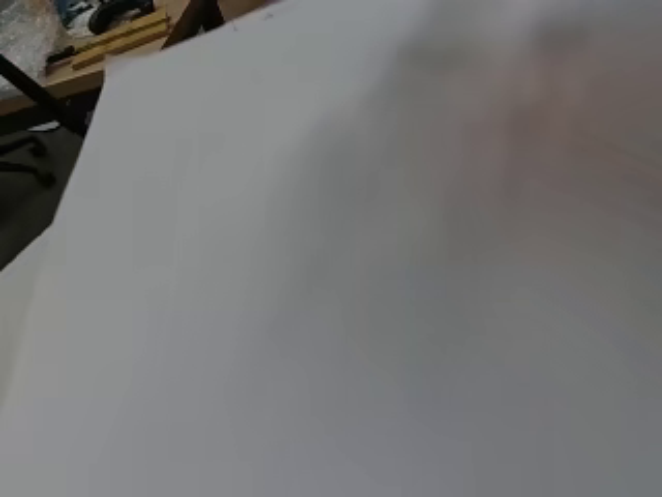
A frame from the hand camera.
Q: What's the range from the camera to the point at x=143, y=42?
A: Looks like 0.930 m.
